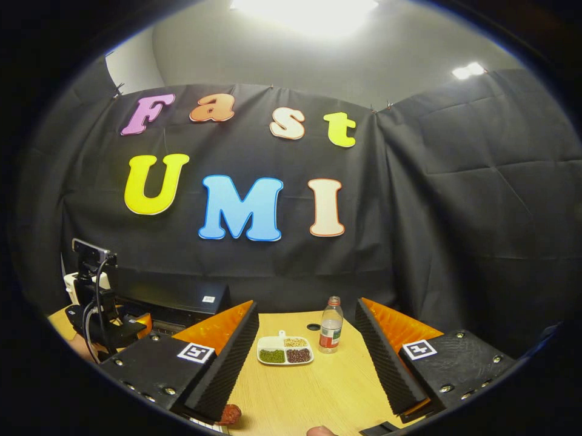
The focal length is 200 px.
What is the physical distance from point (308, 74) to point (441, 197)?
60.11 inches

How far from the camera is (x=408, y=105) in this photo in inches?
33.66

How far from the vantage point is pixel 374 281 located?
0.86m

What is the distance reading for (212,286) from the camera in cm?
52.4

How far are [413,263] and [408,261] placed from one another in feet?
0.08

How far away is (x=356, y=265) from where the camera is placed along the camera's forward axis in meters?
0.86

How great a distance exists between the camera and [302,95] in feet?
3.16

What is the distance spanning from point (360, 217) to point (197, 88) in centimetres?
124.3

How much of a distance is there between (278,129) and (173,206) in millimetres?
636

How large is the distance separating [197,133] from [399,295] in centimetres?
134.1

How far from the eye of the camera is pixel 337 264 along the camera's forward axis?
839 mm

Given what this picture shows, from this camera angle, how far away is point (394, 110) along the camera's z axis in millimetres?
953

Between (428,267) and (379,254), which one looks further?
(379,254)

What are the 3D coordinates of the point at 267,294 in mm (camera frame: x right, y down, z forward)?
(-101, 360, 751)

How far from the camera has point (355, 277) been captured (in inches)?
33.32

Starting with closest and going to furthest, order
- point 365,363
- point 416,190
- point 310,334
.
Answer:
point 365,363 < point 310,334 < point 416,190

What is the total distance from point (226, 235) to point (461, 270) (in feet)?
3.22

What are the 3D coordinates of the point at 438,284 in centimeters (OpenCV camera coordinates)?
(62.1, 32.3, 61.2)

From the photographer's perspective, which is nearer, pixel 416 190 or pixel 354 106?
pixel 416 190

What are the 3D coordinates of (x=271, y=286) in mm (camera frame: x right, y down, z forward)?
(-85, 319, 762)

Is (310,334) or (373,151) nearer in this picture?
(310,334)

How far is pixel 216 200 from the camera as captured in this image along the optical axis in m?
0.76

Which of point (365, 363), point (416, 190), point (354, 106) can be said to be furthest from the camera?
point (354, 106)
